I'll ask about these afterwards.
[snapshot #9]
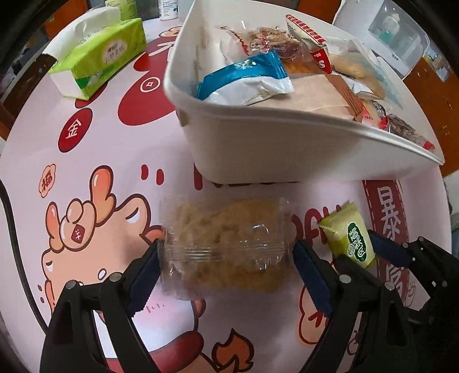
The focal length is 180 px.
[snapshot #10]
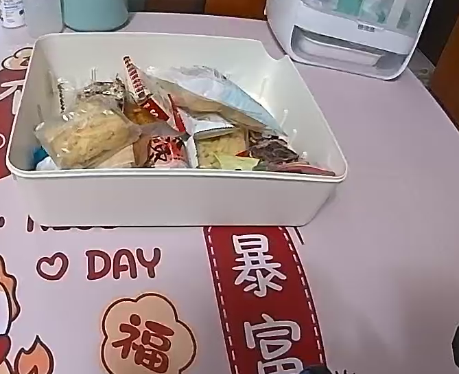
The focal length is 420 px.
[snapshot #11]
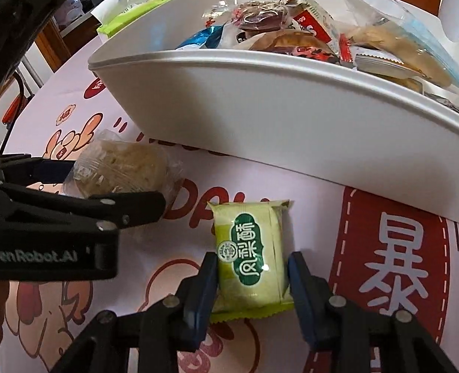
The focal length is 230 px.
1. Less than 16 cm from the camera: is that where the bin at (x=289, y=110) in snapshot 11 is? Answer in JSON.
{"value": true}
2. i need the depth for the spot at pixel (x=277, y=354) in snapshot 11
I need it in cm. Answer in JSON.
{"value_cm": 9.9}
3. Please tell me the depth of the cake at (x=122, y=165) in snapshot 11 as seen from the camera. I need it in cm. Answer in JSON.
{"value_cm": 13.9}
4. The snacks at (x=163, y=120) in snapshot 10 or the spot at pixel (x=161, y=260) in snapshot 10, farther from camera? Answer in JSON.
{"value": "snacks at (x=163, y=120) in snapshot 10"}
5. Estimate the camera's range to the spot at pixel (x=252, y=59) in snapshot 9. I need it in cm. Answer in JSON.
{"value_cm": 10.0}
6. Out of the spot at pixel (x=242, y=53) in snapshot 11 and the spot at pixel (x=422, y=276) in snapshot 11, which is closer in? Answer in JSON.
{"value": "spot at pixel (x=242, y=53) in snapshot 11"}
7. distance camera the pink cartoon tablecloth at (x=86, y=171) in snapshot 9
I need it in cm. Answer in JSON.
{"value_cm": 12.6}
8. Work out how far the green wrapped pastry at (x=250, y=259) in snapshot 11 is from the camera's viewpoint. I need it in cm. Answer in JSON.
{"value_cm": 11.1}
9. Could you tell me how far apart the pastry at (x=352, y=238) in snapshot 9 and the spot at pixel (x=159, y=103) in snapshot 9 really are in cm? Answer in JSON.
{"value_cm": 22.2}
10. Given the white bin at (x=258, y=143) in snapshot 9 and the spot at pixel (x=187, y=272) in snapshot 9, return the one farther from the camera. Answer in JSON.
{"value": "spot at pixel (x=187, y=272) in snapshot 9"}
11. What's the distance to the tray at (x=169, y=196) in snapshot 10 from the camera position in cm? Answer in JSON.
{"value_cm": 37.4}
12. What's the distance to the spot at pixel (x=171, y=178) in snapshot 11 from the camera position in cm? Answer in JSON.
{"value_cm": 15.8}
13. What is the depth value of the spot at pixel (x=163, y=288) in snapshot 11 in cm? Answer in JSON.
{"value_cm": 12.7}
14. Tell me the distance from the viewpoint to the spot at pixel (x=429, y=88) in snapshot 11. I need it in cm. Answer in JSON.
{"value_cm": 17.5}
